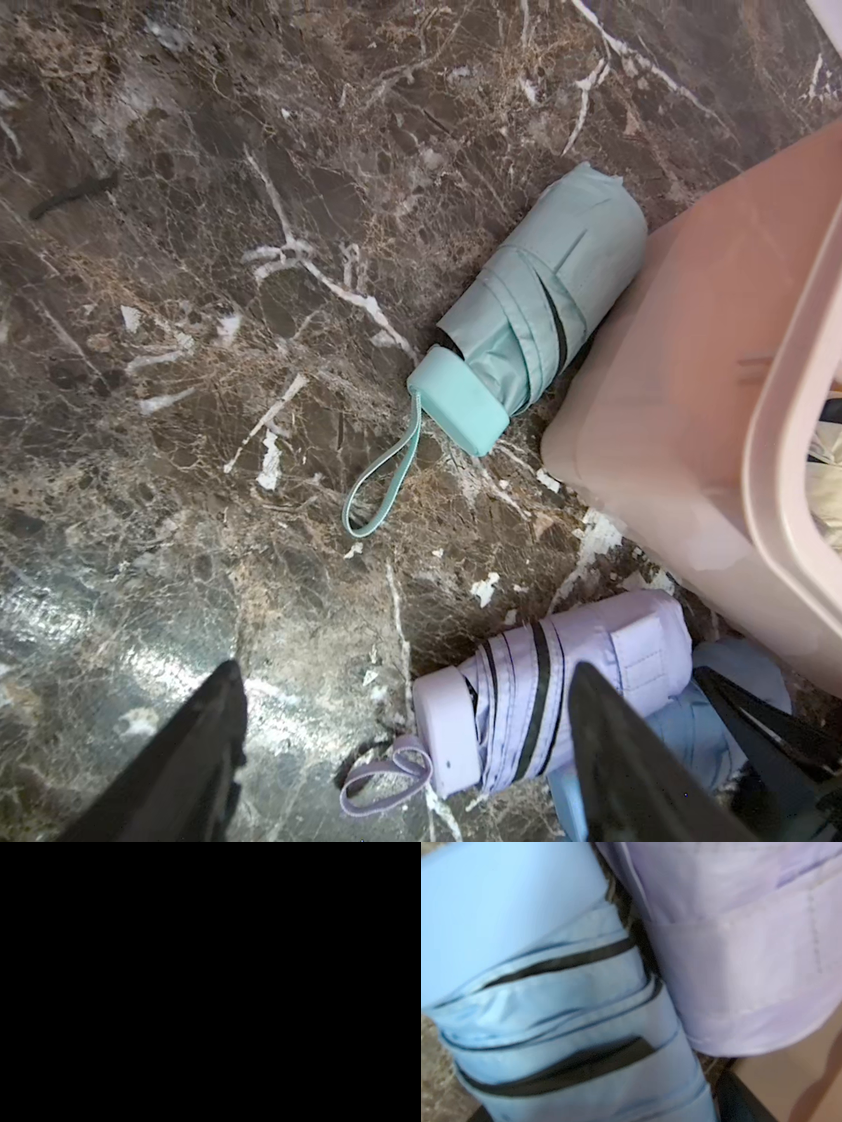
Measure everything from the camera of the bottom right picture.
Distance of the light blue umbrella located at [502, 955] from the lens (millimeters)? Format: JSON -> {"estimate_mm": 51}
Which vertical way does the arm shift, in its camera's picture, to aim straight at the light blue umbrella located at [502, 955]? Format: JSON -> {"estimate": "up"}
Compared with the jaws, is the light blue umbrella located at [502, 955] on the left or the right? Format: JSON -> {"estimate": "left"}
